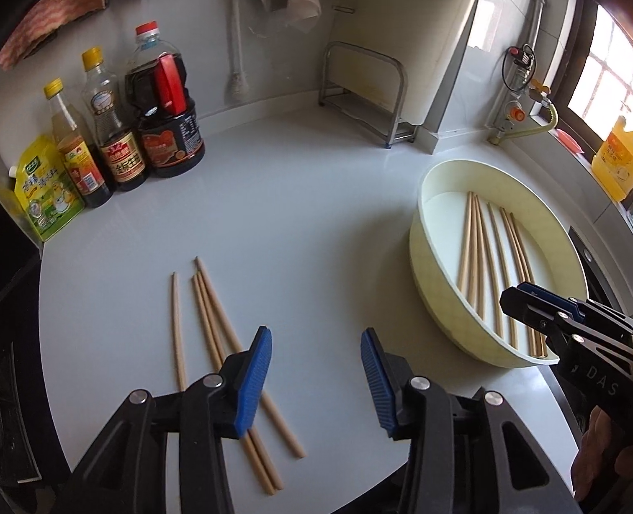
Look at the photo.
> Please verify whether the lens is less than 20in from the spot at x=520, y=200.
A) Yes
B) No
A
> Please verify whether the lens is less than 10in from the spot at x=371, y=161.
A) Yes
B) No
B
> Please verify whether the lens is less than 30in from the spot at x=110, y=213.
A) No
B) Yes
B
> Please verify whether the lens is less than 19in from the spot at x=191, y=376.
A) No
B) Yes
B
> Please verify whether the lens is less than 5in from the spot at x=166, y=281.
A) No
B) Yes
A
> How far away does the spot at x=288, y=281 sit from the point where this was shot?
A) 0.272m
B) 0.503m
A
